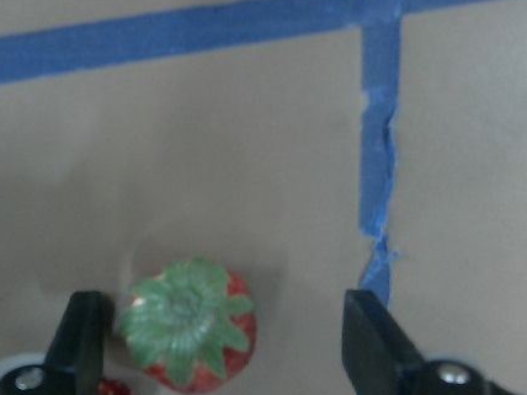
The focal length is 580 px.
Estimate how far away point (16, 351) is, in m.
0.15
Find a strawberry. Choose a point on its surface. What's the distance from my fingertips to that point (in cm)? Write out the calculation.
Where the fingertips would meet: pixel (223, 320), depth ≈ 15.9 cm
Strawberry: pixel (187, 326), depth ≈ 12.6 cm
Ahead = object depth - fingertip depth = 12.6 - 15.9 = -3.3 cm
Right of the fingertips ≈ -1.0 cm
Down from the fingertips ≈ -0.7 cm
Straight-line distance = √(ahead² + right² + down²) = √((-3.3)² + (-1.0)² + (-0.7)²) = 3.5 cm
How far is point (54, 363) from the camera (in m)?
0.12
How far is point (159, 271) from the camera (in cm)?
14.7
